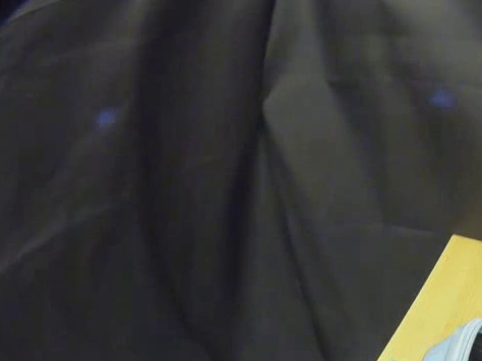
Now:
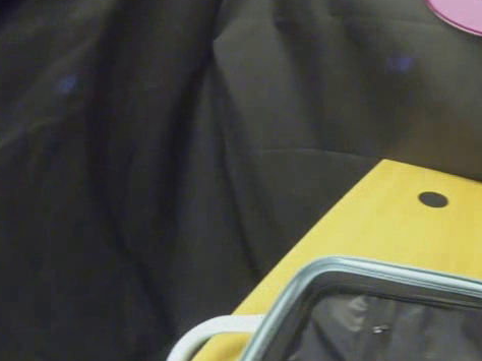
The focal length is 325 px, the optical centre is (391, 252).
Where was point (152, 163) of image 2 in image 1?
[210, 244]
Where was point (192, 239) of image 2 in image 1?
[256, 312]
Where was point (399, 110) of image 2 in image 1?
[471, 185]
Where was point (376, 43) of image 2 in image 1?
[446, 112]
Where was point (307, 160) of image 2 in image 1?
[374, 233]
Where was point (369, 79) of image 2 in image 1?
[439, 152]
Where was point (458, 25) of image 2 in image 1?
out of view
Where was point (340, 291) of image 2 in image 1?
out of view
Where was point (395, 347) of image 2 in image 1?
out of view
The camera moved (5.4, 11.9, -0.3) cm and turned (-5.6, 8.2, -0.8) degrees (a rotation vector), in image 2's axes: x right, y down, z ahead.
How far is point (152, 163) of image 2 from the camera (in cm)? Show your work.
In image 1: (210, 244)
Lens distortion: too large to triangulate
Depth by eye ≈ 46.7 cm
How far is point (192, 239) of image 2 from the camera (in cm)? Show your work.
In image 1: (256, 312)
Lens distortion: too large to triangulate
Depth by eye ≈ 64.7 cm
